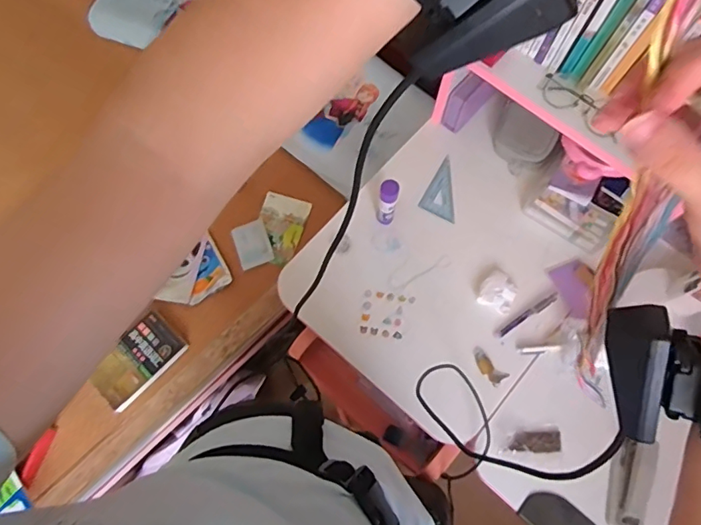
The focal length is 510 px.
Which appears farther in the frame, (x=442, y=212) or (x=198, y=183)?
(x=442, y=212)

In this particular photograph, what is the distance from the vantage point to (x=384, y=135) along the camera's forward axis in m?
1.074

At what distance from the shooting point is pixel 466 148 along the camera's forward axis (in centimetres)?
93.8

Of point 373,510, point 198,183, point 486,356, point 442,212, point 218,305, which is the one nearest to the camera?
point 198,183

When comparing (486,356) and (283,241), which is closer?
(486,356)

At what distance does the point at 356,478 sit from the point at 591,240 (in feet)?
2.075

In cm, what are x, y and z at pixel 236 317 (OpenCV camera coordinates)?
(-22.7, 10.9, 101.9)

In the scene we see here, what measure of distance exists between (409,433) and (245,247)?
484 millimetres

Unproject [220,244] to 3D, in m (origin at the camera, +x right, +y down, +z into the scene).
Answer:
(-0.268, -0.036, 1.047)

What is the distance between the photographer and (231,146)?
24.6cm

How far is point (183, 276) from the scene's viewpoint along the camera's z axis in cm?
102.2

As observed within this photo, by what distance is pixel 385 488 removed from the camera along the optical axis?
0.439m

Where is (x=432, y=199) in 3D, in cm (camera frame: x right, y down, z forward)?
(14.5, -11.1, 90.2)

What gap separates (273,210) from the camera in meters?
1.081

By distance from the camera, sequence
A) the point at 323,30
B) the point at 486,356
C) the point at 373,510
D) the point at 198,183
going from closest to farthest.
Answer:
the point at 323,30
the point at 198,183
the point at 373,510
the point at 486,356

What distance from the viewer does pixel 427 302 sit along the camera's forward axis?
2.754 feet

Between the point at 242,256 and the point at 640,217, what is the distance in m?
0.861

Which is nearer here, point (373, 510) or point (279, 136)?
point (279, 136)

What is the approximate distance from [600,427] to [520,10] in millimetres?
729

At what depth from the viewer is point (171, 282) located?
100.8 centimetres

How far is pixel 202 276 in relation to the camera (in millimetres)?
1030

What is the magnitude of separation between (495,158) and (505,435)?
1.561 ft
